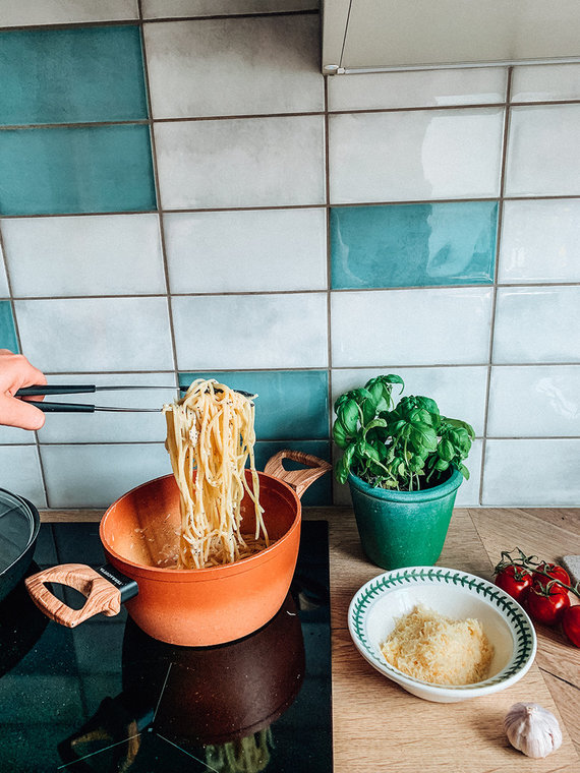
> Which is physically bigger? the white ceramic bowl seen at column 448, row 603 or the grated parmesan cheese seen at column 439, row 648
white ceramic bowl
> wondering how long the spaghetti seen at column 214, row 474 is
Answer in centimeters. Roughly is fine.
21
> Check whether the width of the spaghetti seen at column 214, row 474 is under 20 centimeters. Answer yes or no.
yes
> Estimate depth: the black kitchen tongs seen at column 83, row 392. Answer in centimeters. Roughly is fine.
90
